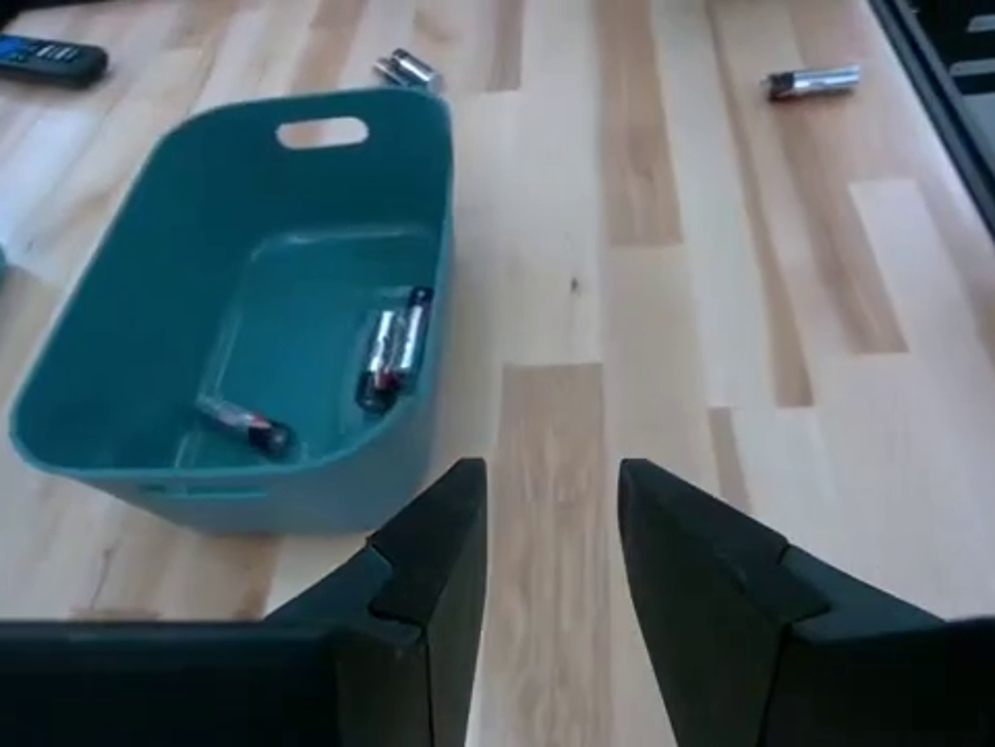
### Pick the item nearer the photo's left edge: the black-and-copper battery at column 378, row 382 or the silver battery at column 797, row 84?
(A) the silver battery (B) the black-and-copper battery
B

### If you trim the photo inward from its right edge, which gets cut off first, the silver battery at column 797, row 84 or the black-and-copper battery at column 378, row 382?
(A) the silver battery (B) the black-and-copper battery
A

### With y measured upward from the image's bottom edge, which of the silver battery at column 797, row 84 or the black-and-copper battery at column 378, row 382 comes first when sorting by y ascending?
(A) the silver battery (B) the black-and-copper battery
B

